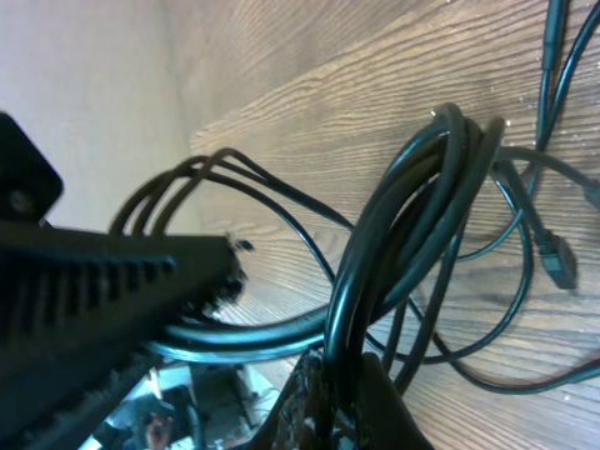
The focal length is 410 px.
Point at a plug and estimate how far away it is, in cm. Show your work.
Location: (558, 256)
Edge pixels: (546, 238), (573, 287)
Apparent size = sqrt((573 - 546)^2 + (287 - 238)^2) = 56 px
Actual size: about 3.1 cm
Distance = focal length * actual size / apparent size = 410 * 3.1 / 56 = 22.7 cm
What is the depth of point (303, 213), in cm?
46.1
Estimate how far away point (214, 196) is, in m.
0.737
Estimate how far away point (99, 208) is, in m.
0.738
